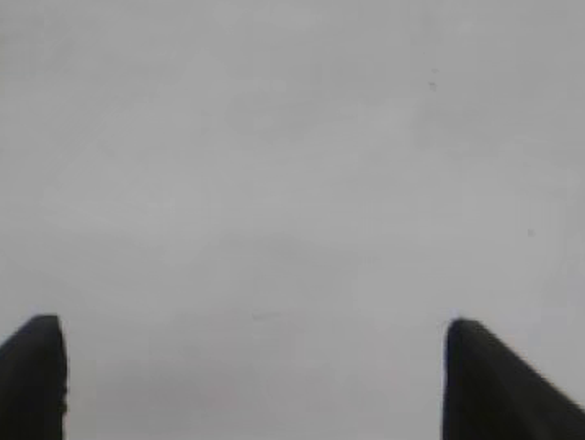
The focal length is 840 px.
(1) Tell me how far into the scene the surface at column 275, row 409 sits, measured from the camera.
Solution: 355mm.
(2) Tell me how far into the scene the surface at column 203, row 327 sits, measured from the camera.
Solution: 377mm.
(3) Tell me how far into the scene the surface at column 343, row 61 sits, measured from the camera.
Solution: 480mm.
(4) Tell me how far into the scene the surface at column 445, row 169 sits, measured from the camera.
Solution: 433mm.
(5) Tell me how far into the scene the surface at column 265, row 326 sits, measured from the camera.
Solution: 378mm.
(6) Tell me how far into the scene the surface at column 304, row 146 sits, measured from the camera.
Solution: 441mm.
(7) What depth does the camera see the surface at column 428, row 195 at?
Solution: 423mm.
